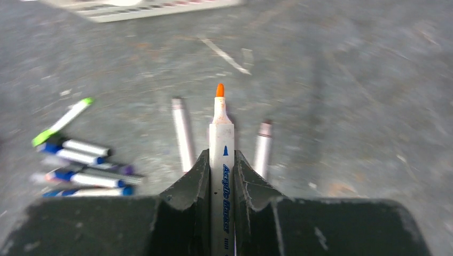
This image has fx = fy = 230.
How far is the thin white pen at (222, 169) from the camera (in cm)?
11.5
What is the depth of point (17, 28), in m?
0.349
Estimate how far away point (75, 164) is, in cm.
29.9
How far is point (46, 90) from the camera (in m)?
0.327
